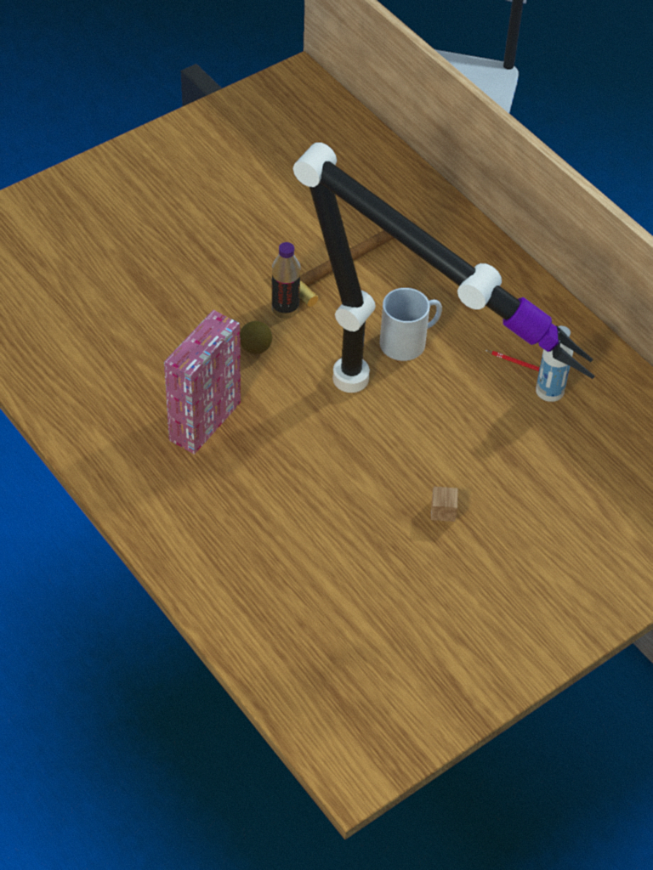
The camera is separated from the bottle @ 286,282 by 11.0 ft.
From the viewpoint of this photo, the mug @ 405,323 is 10.8 ft away.
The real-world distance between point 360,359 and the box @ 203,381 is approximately 1.1 ft.
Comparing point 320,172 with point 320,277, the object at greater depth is point 320,277.
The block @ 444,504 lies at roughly 10.2 ft from the camera.
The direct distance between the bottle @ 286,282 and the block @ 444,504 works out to 1.8 ft.
